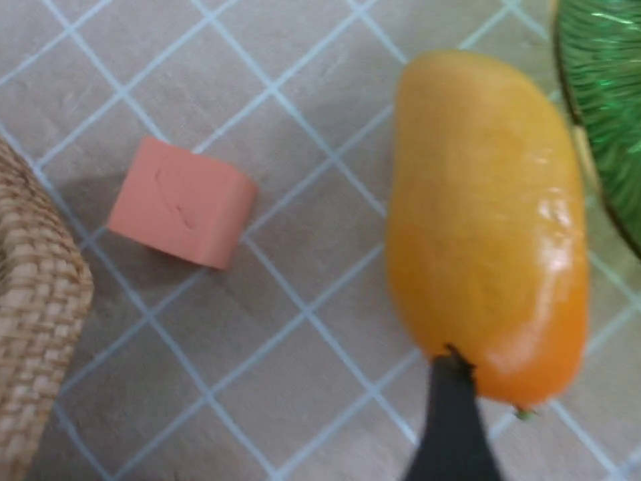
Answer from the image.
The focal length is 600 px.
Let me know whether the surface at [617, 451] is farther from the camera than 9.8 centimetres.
yes
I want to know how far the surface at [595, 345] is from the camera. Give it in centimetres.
Roughly 22.2 centimetres.
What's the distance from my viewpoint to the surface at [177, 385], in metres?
It's about 0.240 metres away.
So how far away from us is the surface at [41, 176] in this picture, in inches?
10.3 inches, roughly.
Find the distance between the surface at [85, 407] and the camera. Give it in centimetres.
The depth is 24.3 centimetres.
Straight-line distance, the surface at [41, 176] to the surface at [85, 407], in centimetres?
approx 9.7 centimetres
